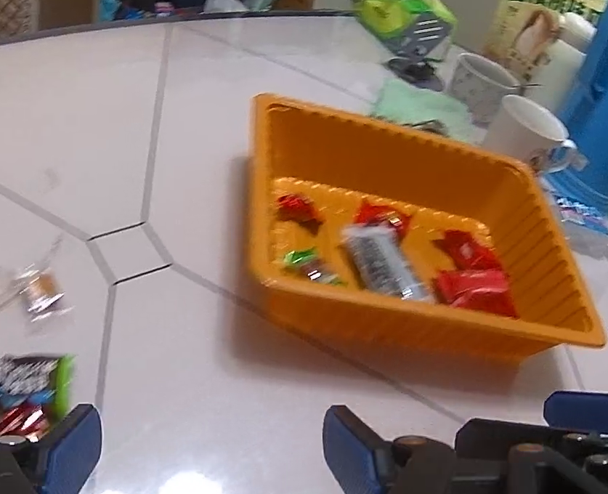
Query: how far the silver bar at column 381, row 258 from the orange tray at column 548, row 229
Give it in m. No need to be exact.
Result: Approximately 0.16 m
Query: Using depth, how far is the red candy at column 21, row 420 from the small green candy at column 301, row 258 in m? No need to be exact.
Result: Approximately 0.22 m
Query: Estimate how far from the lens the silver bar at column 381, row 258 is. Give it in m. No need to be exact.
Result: Approximately 0.40 m
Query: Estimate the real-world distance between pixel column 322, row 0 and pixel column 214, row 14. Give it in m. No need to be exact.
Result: Approximately 0.72 m
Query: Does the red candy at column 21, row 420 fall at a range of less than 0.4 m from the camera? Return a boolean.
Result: True
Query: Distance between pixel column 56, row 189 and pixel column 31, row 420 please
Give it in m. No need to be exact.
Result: Approximately 0.21 m
